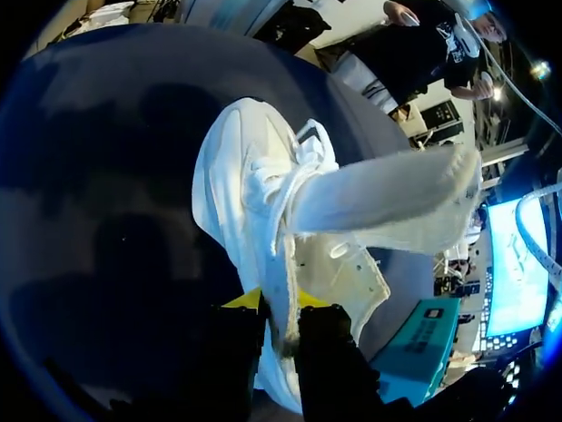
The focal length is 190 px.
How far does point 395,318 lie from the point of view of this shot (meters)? 0.323
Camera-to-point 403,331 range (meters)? 0.313
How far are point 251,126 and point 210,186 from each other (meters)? 0.051
